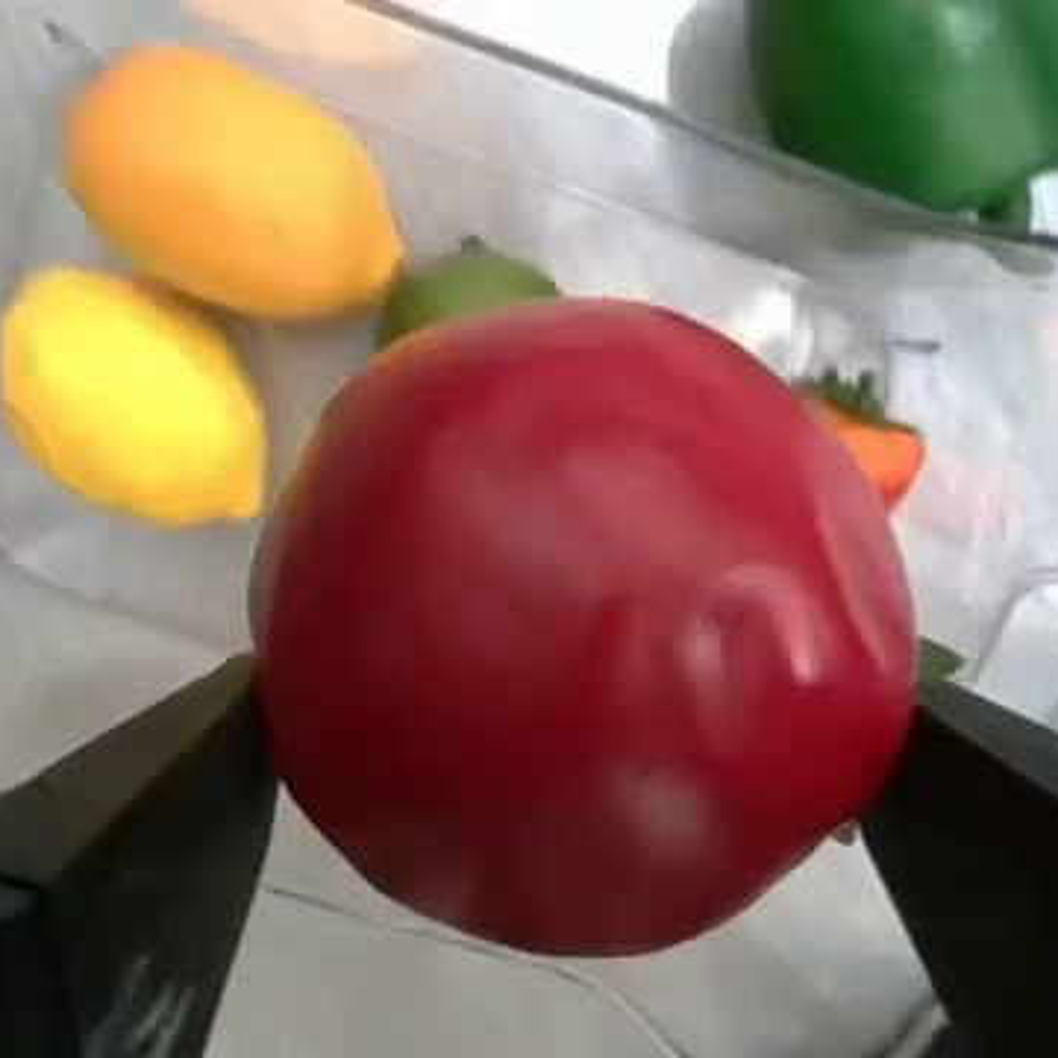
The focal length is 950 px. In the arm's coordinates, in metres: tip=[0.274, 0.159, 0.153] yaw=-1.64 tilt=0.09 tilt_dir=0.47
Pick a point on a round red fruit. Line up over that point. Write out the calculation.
Round red fruit: at (586, 615)
Spot straight below the gripper: (560, 699)
Offset right in the picture ≈ -0.001 m
Offset up in the picture ≈ 0.022 m
Picture right, in the arm's axes = (cos(yaw), sin(yaw)) = (cos(-1.64), sin(-1.64)) = (-0.069, -0.998)
Picture up, in the arm's axes = (-sin(yaw), cos(yaw)) = (0.998, -0.069)
Move = offset right * picture right + offset up * picture up = -0.001 * (-0.069, -0.998) + 0.022 * (0.998, -0.069) = (0.022, -0.001) m
Goal = tip + move = (0.274, 0.159) + (0.022, -0.001) = (0.296, 0.158) m
Distance to move = sqrt(0.022^2 + (-0.001)^2) = 0.022 m
Lined up already (within 0.02 m)? 0.022 >= 0.02, so no
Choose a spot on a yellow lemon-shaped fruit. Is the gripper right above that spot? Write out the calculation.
Yellow lemon-shaped fruit: at (133, 395)
Spot straight below the gripper: (560, 699)
Offset right in the picture ≈ -0.091 m
Offset up in the picture ≈ 0.021 m
Picture right, in the arm's axes = (cos(yaw), sin(yaw)) = (cos(-1.64), sin(-1.64)) = (-0.069, -0.998)
Picture up, in the arm's axes = (-sin(yaw), cos(yaw)) = (0.998, -0.069)
Move = offset right * picture right + offset up * picture up = -0.091 * (-0.069, -0.998) + 0.021 * (0.998, -0.069) = (0.027, 0.089) m
Goal = tip + move = (0.274, 0.159) + (0.027, 0.089) = (0.301, 0.248) m
Distance to move = sqrt(0.027^2 + 0.089^2) = 0.093 m
Lined up (within 0.02 m)? 0.093 >= 0.02, so no
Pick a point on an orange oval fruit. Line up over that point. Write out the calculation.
Orange oval fruit: at (227, 180)
Spot straight below the gripper: (560, 699)
Offset right in the picture ≈ -0.065 m
Offset up in the picture ≈ 0.065 m
Picture right, in the arm's axes = (cos(yaw), sin(yaw)) = (cos(-1.64), sin(-1.64)) = (-0.069, -0.998)
Picture up, in the arm's axes = (-sin(yaw), cos(yaw)) = (0.998, -0.069)
Move = offset right * picture right + offset up * picture up = -0.065 * (-0.069, -0.998) + 0.065 * (0.998, -0.069) = (0.069, 0.060) m
Goal = tip + move = (0.274, 0.159) + (0.069, 0.060) = (0.343, 0.219) m
Distance to move = sqrt(0.069^2 + 0.060^2) = 0.091 m
Lined up already (within 0.02 m)? 0.091 >= 0.02, so no
